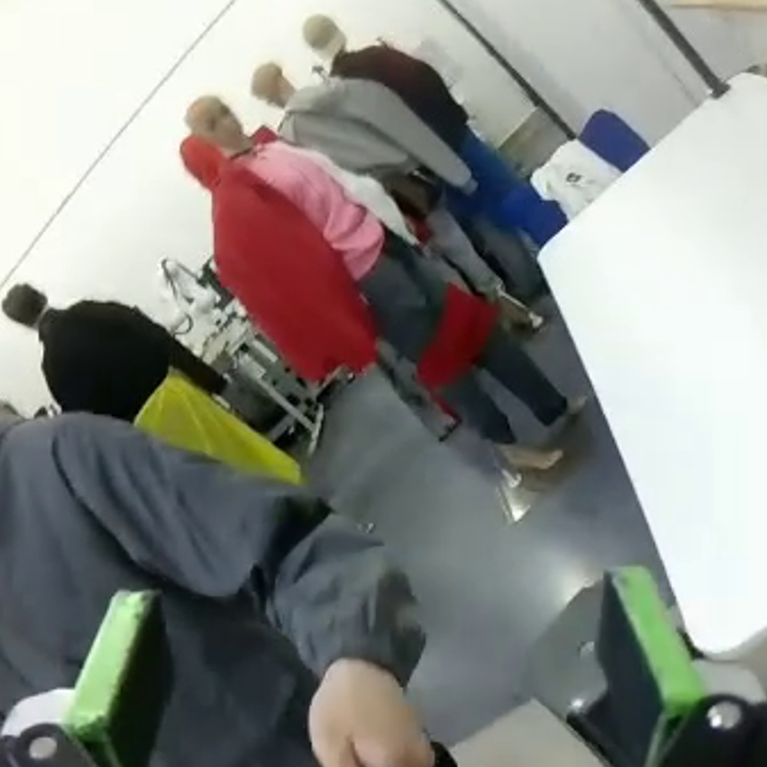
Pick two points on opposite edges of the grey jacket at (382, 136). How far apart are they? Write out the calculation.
True span: about 75.6 cm
Opposite edges: (297, 94), (472, 181)
Apparent span = sqrt((472 - 297)^2 + (181 - 94)^2) = 195 px
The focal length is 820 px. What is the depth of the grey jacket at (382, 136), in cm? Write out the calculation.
Distance from the camera = focal length * true span / apparent span = 820 * 75.6 / 195 = 317.9 cm
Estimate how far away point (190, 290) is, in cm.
469.3
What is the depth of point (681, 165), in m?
1.361
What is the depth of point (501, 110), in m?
4.112
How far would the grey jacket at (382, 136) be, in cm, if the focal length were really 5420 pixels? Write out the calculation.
Distance from the camera = focal length * true span / apparent span = 5420 * 75.6 / 195 = 2101.3 cm
